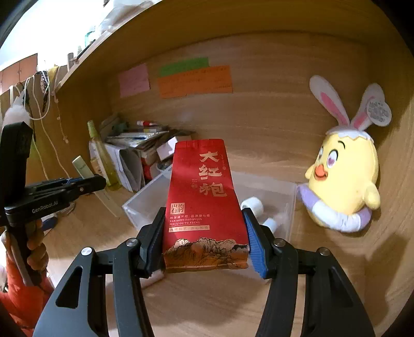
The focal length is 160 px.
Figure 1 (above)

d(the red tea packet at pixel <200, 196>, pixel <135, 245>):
5.9 cm
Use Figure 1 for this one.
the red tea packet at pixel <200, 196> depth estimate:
11.6 cm
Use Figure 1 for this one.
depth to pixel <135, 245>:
7.2 cm
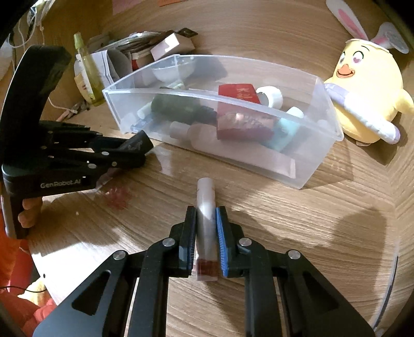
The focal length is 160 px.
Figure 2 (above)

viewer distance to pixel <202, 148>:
16.8 cm
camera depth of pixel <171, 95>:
12.4 cm
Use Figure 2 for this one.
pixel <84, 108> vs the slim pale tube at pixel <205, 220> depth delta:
21.3 cm
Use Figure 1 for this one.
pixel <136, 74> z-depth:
38.9 cm
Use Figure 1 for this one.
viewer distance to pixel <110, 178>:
41.9 cm
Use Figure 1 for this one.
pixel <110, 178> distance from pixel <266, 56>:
50.9 cm
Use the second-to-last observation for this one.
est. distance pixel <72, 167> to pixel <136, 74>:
37.4 cm
